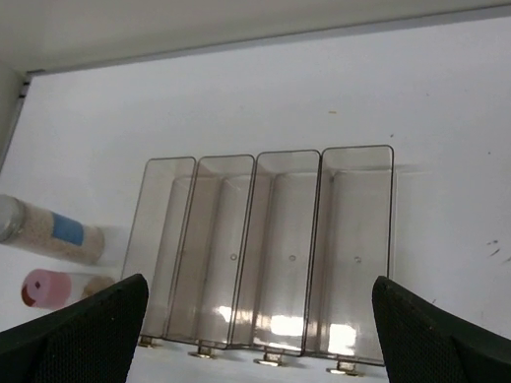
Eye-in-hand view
1. how much distance between gripper fingers and the white-lidded jar seen at (12, 222)
(Unit: inches) Tell me briefly.
Distance is 16.7 inches.
2. Measure how far the organizer seen at (261, 255) is from the gripper's fingertips. (Unit: inches) Tell me briefly.
About 13.4 inches from the organizer seen at (261, 255).
